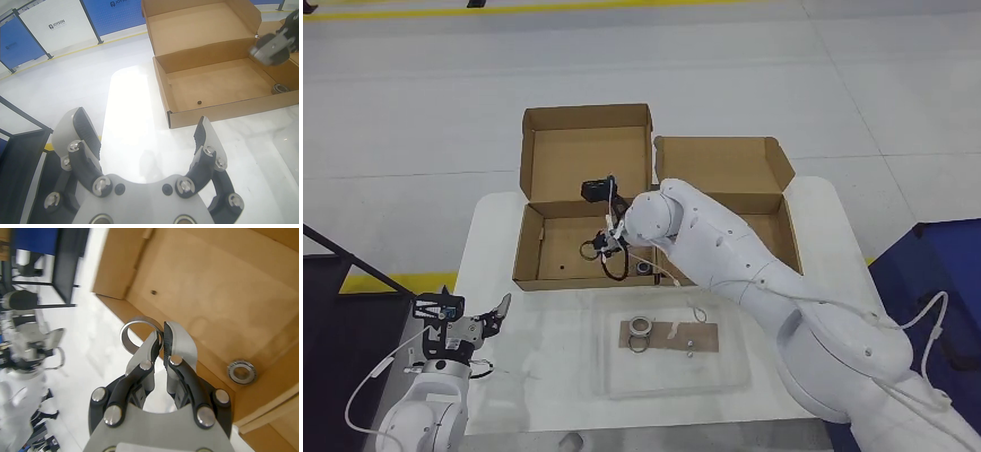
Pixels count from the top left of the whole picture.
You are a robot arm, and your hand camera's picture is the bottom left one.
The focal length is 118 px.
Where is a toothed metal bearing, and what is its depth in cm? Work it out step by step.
Location: (242, 371)
Opposite edges: (242, 360), (242, 384)
Size in pixels = 384 - 360 = 24 px
Real size ~ 3.7 cm
Distance from the camera = focal length * real size / size in pixels = 118 * 3.7 / 24 = 18.2 cm
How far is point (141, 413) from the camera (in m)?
0.06
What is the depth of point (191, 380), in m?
0.07
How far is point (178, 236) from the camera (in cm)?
19.3
